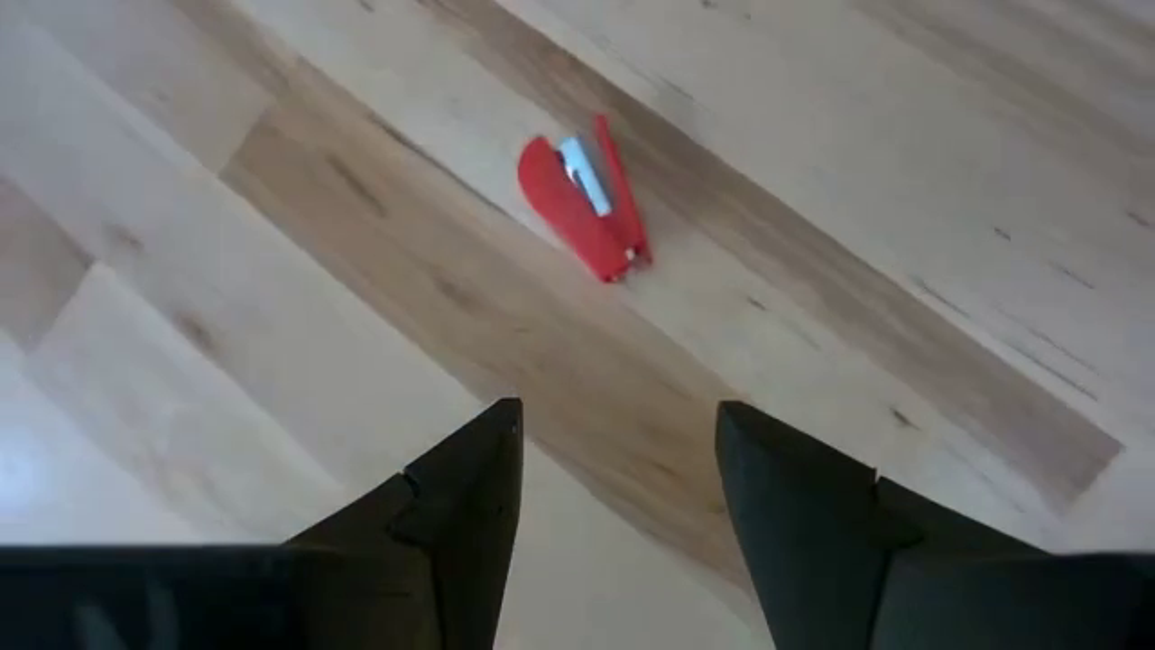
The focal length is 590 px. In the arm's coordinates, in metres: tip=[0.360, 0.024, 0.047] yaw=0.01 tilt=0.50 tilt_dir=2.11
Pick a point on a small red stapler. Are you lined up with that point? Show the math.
Small red stapler: at (583, 197)
Where the gripper would land: (664, 417)
Gap right in the image ≈ -0.015 m
Gap up in the image ≈ 0.053 m
Image right, in the arm's axes = (cos(yaw), sin(yaw)) = (cos(0.01), sin(0.01)) = (1.000, 0.010)
Image up, in the arm's axes = (-sin(yaw), cos(yaw)) = (-0.010, 1.000)
Move = gap right × image right + gap up × image up = -0.015 × (1.000, 0.010) + 0.053 × (-0.010, 1.000) = (-0.016, 0.053) m
Target = tip + move = (0.360, 0.024) + (-0.016, 0.053) = (0.344, 0.077) m
Distance to move = √((-0.016)² + 0.053²) = 0.055 m
Lined up (within 0.02 m)? 0.055 ≥ 0.02, so no
